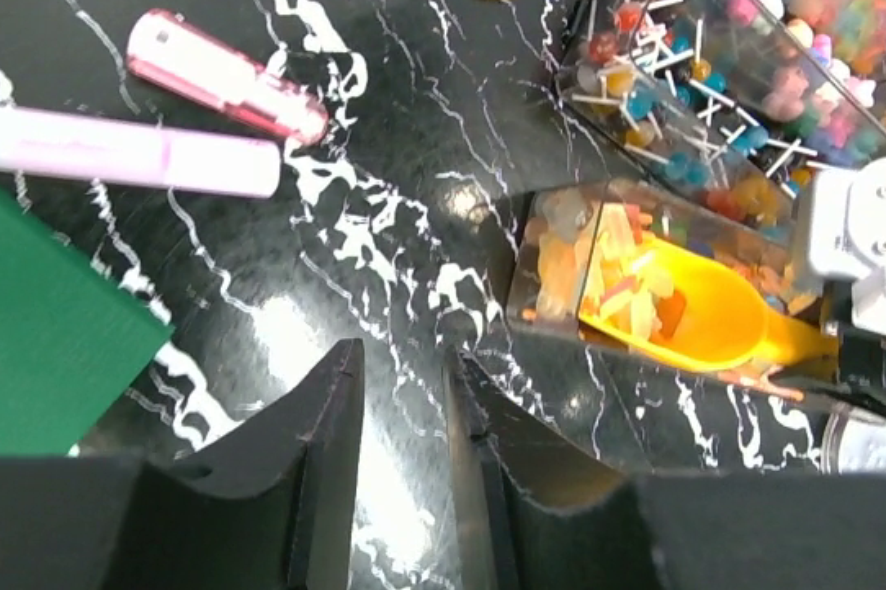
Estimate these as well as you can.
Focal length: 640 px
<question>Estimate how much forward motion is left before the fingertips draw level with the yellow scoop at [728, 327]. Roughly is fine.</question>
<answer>114 millimetres</answer>
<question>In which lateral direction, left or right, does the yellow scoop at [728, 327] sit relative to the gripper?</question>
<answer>Right</answer>
